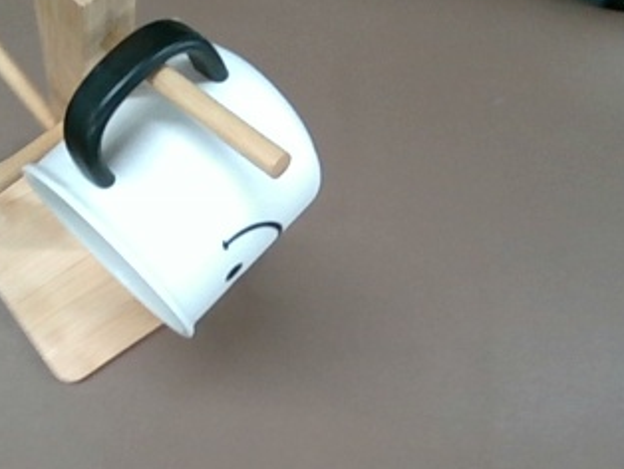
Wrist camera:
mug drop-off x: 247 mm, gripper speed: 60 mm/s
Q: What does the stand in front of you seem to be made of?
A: The stand seems to be made of light-coloured wood.
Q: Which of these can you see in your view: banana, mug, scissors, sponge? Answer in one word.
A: Mug
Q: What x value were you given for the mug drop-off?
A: The mug drop-off x value is 247 mm.
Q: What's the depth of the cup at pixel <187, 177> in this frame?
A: approximately 28.2 cm
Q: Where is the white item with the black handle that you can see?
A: Hanging on a wooden peg
